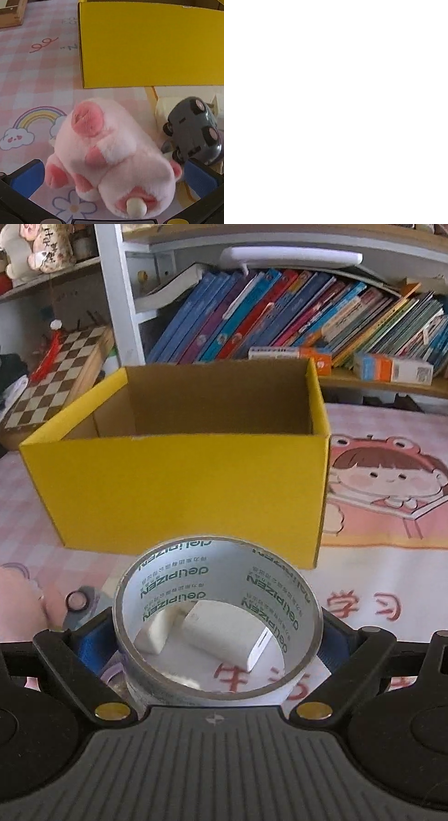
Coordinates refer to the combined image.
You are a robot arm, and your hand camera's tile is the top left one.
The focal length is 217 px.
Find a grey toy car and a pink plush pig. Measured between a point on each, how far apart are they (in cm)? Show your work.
Grey toy car: pixel (194, 131), depth ≈ 15.7 cm
Pink plush pig: pixel (112, 157), depth ≈ 14.1 cm
Gap in the image plane ≈ 6.5 cm
Depth gap = 15.7 - 14.1 = 1.6 cm
Distance = sqrt(gap in the image plane^2 + depth gap^2) = sqrt(6.5^2 + 1.6^2) = 6.7 cm
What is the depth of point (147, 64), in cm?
26.2
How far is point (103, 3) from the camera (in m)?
0.20
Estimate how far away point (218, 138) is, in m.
0.15
